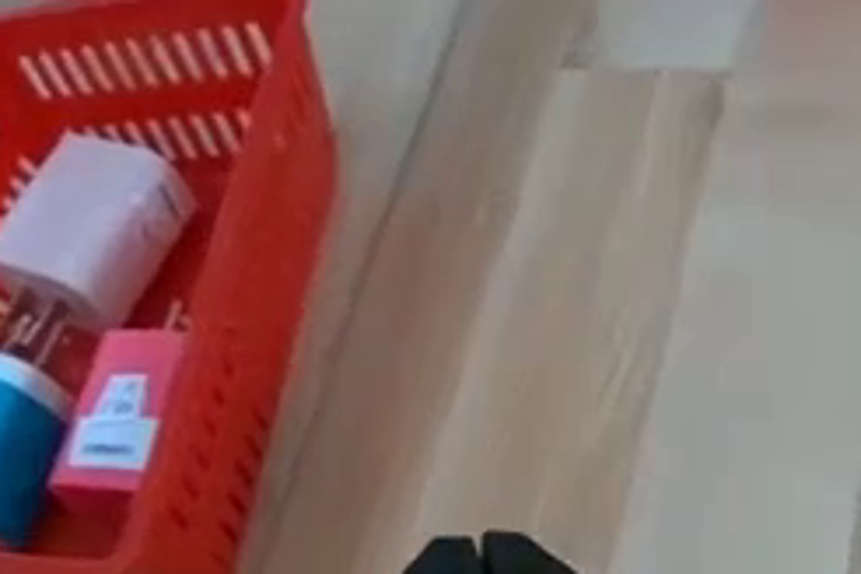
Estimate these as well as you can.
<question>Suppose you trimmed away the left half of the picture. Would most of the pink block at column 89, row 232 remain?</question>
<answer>no</answer>
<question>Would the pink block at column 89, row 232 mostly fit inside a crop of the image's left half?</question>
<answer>yes</answer>
